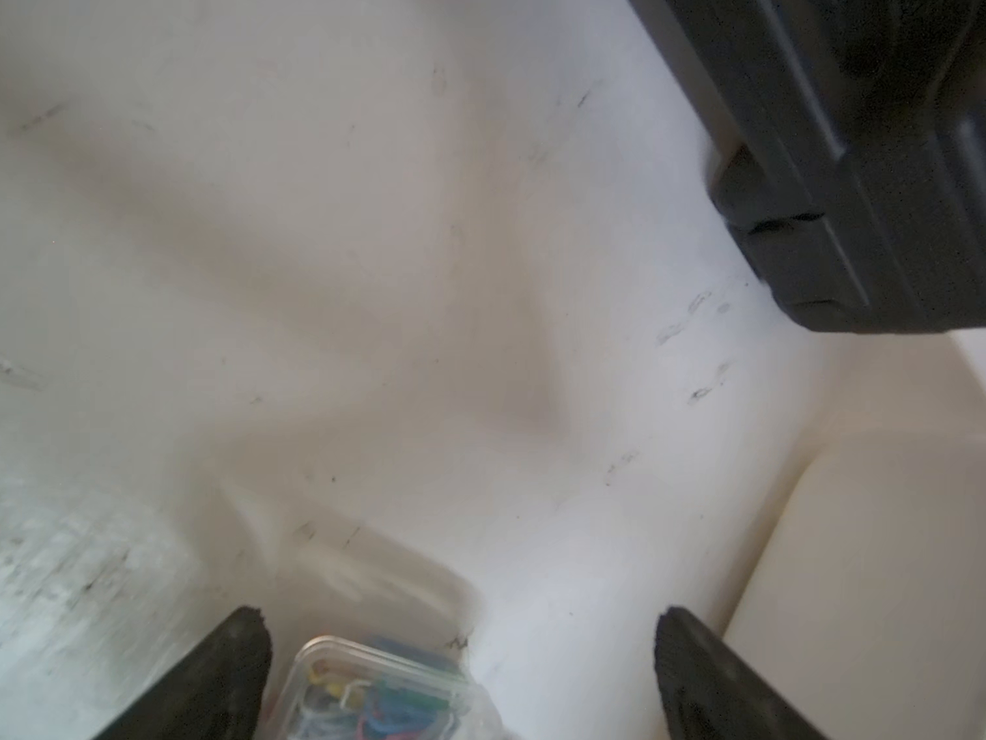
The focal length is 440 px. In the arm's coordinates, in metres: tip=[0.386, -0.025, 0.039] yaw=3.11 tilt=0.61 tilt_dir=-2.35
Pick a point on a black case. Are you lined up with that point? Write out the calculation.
Black case: at (901, 199)
Spot straight below the gripper: (425, 582)
Error right in the image ~ 0.103 m
Error up in the image ~ 0.091 m
Image right, in the arm's axes = (cos(yaw), sin(yaw)) = (cos(3.11), sin(3.11)) = (-1.000, 0.032)
Image up, in the arm's axes = (-sin(yaw), cos(yaw)) = (-0.032, -1.000)
Move = error right * image right + error up * image up = 0.103 * (-1.000, 0.032) + 0.091 * (-0.032, -1.000) = (-0.106, -0.088) m
Goal = tip + move = (0.386, -0.025) + (-0.106, -0.088) = (0.280, -0.113) m
Length of the move = sqrt((-0.106)**2 + (-0.088)**2) = 0.138 m
Lined up (within 0.02 m)? 0.138 >= 0.02, so no
